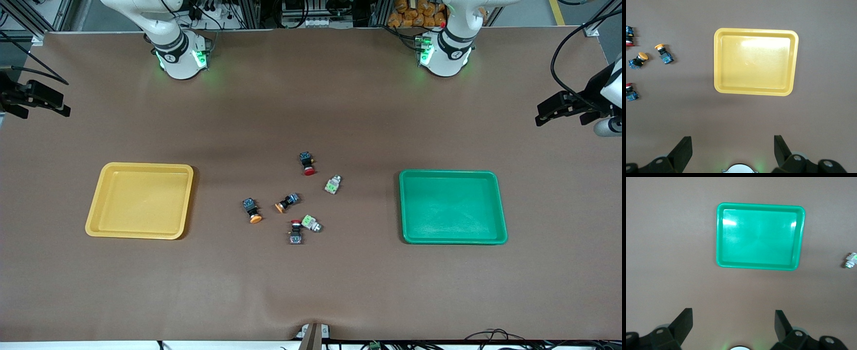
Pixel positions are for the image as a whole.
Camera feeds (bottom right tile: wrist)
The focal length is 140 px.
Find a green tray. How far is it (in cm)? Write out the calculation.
Location: (760, 236)
Edge pixels: (716, 235), (801, 238)
Size in pixels = √((801 - 716)² + (238 - 235)²) = 85 px
Real size ≈ 33.9 cm
Distance from the camera = focal length × real size / size in pixels = 140 × 33.9 / 85 = 55.8 cm
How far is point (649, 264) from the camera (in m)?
0.608
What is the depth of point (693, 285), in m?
0.627
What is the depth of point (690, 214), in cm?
56.0
